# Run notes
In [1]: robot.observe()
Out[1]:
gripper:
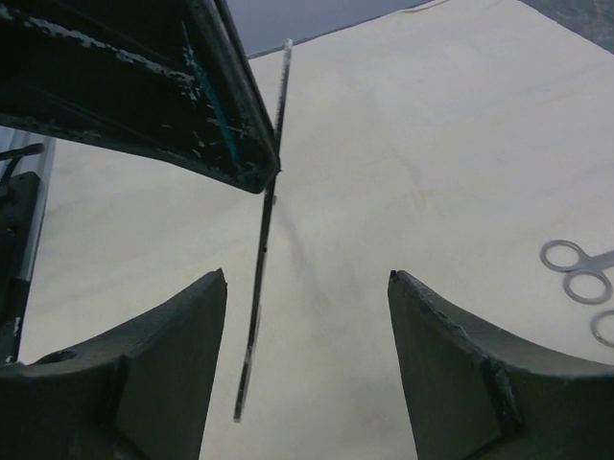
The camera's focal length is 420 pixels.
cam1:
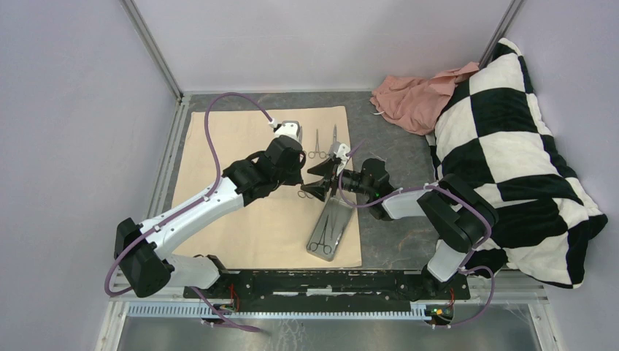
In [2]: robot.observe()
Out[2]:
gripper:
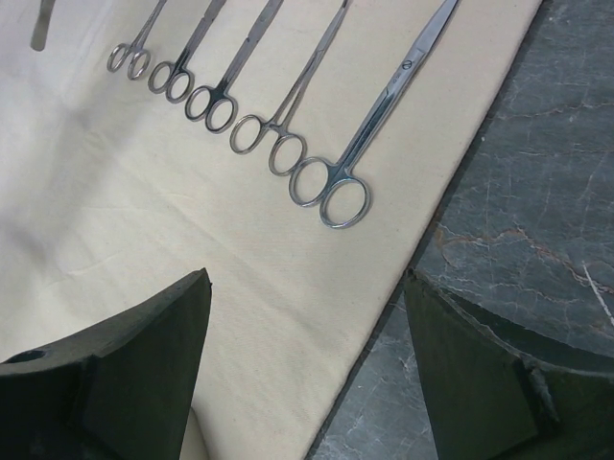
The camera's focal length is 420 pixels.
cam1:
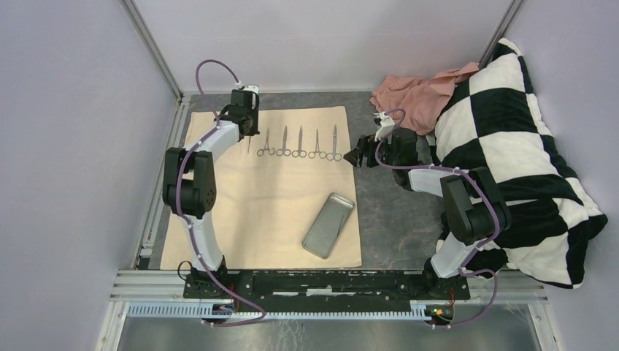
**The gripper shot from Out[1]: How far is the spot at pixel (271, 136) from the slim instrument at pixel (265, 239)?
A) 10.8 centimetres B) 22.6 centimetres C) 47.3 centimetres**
B

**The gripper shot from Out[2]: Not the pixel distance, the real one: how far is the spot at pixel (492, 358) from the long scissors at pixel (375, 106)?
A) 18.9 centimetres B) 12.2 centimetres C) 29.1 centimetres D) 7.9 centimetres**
A

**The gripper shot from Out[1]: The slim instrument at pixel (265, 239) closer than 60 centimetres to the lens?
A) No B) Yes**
B

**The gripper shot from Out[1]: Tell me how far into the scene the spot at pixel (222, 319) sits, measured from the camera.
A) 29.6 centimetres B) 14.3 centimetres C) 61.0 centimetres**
B

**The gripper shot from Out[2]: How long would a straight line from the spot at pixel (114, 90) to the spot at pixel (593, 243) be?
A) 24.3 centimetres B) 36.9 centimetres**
B

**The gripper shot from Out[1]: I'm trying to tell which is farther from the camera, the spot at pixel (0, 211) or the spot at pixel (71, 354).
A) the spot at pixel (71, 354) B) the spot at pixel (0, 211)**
B

